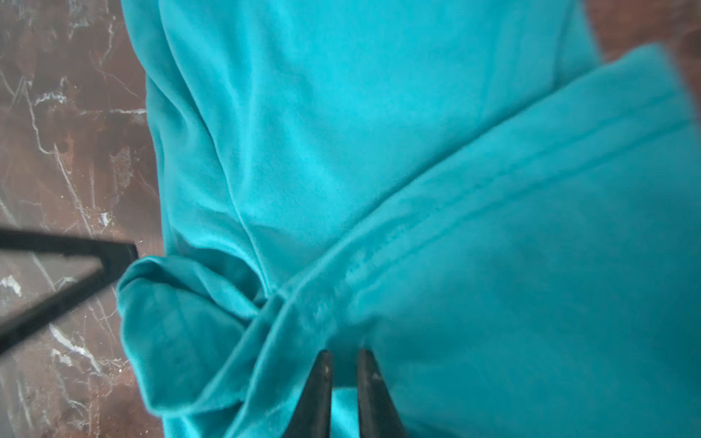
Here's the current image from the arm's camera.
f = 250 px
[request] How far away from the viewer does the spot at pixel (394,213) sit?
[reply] about 8.6 centimetres
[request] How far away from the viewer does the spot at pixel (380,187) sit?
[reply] about 9.2 centimetres
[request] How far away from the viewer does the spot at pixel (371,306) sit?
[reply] about 9.2 centimetres
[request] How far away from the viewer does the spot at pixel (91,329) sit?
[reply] about 19.9 centimetres
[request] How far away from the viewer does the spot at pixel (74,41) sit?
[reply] about 18.9 centimetres
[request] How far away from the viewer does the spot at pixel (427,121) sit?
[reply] about 8.6 centimetres
